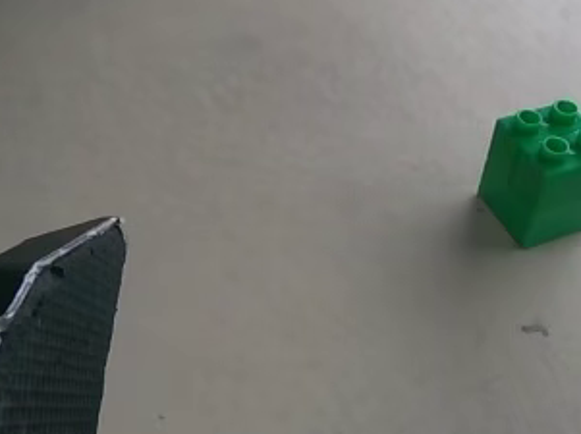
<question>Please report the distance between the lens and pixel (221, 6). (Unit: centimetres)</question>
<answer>35.9 cm</answer>
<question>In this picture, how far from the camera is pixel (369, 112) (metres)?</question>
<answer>0.310 m</answer>
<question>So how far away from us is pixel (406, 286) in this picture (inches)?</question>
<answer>9.9 in</answer>
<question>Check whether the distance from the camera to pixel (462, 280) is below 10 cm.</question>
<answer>no</answer>
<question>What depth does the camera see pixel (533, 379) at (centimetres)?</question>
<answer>23.0 cm</answer>
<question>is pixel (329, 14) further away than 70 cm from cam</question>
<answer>no</answer>
